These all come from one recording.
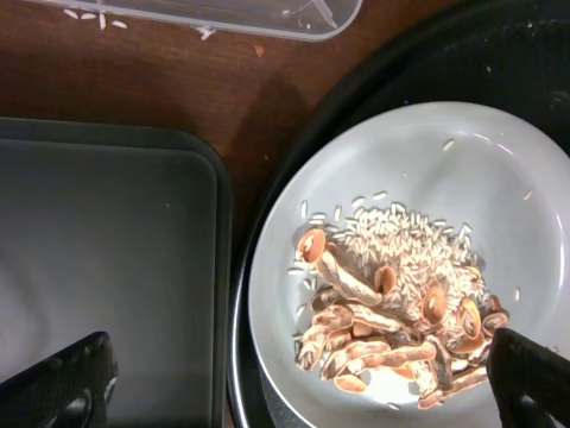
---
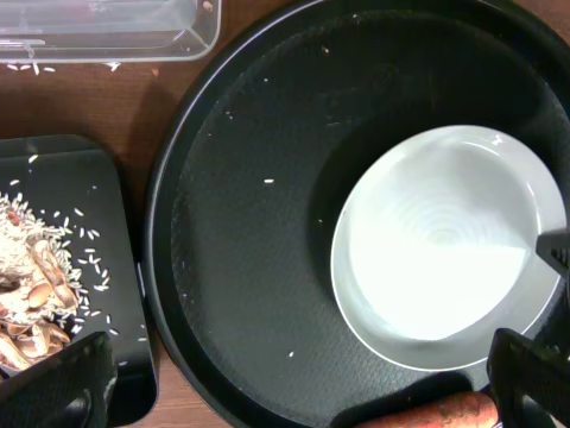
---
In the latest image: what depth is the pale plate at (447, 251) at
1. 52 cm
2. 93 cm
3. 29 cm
3
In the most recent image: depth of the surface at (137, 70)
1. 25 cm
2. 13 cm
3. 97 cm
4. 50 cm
1
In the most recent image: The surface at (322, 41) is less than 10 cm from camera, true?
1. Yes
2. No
2
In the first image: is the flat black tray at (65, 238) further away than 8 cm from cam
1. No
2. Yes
2
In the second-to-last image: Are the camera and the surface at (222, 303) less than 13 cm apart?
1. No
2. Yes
1
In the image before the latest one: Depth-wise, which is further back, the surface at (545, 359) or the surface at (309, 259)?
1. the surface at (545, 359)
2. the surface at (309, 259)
2
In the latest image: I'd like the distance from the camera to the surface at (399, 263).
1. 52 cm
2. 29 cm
2
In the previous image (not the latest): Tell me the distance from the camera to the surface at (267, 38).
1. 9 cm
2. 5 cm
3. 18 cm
3
